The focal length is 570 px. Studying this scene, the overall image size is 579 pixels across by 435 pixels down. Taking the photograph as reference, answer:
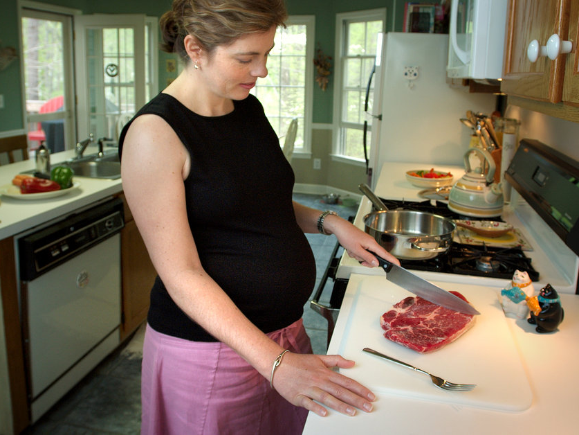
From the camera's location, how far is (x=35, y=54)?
6.38 metres

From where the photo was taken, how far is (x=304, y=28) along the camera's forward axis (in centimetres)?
627

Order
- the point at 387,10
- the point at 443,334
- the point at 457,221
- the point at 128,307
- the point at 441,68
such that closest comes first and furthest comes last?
the point at 443,334, the point at 457,221, the point at 128,307, the point at 441,68, the point at 387,10

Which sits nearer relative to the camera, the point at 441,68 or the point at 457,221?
the point at 457,221

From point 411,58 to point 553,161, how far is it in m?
1.96

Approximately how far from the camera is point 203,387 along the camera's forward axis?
49.1 inches

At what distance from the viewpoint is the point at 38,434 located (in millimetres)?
2189

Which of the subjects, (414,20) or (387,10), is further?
(387,10)

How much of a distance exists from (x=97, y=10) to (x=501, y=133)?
5366 mm

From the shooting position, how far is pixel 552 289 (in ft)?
4.06

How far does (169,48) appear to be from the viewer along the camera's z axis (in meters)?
1.26

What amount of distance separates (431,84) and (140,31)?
3.30 meters

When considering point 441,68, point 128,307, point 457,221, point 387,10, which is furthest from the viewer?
point 387,10

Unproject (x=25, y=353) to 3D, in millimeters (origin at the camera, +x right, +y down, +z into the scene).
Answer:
(-975, 503, 2098)

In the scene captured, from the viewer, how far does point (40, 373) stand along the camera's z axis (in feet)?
7.13

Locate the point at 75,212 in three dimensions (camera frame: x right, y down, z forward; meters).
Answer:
(-0.90, -0.02, 2.39)

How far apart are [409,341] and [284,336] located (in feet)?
1.04

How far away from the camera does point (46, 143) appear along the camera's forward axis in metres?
6.59

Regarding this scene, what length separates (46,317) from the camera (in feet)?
7.11

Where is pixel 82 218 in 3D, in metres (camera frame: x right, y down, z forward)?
(-0.86, 0.00, 2.37)

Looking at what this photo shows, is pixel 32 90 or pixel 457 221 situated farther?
pixel 32 90

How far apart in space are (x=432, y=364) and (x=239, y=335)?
38cm

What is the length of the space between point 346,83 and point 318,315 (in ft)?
11.5
